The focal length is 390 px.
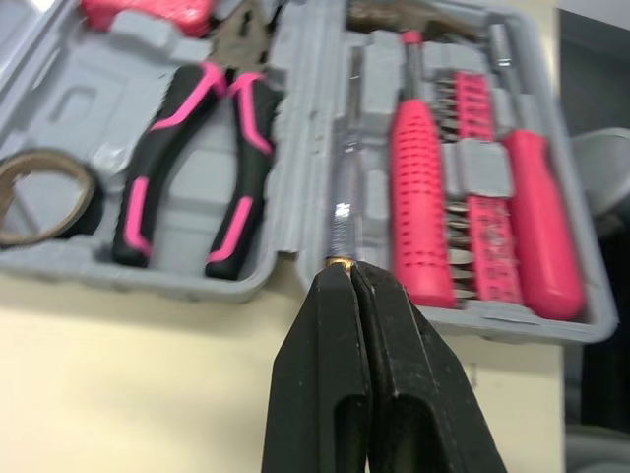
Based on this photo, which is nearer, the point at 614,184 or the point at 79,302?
the point at 79,302

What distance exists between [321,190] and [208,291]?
59mm

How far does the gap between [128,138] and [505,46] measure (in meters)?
0.213

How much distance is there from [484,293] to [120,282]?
133 millimetres

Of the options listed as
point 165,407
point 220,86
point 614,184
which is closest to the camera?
point 165,407

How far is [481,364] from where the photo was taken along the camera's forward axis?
0.480 ft

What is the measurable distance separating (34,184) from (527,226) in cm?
19.9

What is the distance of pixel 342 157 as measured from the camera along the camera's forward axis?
0.551 ft

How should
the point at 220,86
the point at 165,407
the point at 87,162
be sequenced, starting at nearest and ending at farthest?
the point at 165,407, the point at 87,162, the point at 220,86

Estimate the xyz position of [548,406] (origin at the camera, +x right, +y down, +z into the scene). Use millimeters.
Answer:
(87, 64, 145)

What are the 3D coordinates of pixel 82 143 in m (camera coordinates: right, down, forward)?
(-0.096, -0.038, 0.156)

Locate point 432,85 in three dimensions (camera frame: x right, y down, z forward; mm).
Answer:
(59, -78, 199)

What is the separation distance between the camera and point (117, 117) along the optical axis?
0.536 feet

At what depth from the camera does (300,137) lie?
0.162 meters

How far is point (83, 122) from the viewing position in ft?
0.524

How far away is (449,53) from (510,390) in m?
0.171

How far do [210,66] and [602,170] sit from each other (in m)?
0.289

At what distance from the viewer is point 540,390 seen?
0.481 ft

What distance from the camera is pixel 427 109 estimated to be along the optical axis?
0.608 feet

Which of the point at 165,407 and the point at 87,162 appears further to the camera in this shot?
the point at 87,162

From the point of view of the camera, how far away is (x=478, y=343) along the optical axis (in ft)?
0.499

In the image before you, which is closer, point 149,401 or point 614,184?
point 149,401

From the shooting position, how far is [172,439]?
12.2cm
